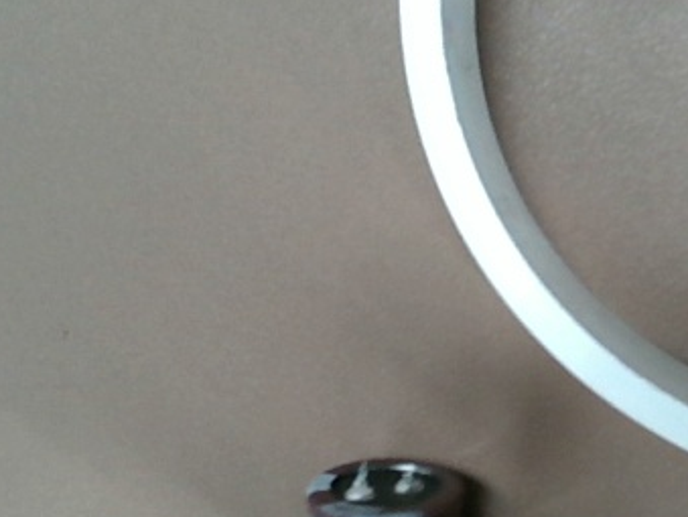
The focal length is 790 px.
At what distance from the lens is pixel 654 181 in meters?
0.138

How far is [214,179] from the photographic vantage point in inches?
6.92

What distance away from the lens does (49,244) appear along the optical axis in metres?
0.196

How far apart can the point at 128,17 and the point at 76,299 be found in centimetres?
6.6

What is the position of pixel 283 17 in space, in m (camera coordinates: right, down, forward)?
(-0.012, -0.048, 0.165)

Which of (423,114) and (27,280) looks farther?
(27,280)

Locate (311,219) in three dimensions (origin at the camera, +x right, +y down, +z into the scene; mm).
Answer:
(-6, -8, 167)

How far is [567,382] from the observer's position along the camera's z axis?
14.8 cm

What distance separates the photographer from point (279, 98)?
167mm

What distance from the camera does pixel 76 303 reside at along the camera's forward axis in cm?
19.5

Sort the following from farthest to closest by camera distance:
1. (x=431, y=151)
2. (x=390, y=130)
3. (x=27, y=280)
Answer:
(x=27, y=280)
(x=390, y=130)
(x=431, y=151)

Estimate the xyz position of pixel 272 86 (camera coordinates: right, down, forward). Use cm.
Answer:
(-1.4, -3.5, 16.8)

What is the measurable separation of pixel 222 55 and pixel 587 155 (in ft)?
0.259

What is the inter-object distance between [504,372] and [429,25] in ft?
0.219

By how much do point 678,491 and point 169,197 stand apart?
124 millimetres

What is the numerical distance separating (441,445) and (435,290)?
32mm

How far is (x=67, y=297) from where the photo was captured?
0.643 feet

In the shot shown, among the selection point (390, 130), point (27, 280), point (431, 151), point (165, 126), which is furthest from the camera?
point (27, 280)

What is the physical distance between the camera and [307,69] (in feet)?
0.538

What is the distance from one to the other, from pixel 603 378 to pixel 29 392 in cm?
14.6

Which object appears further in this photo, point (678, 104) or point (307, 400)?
point (307, 400)

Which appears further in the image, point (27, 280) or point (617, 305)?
point (27, 280)

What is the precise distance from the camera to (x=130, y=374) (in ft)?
0.627
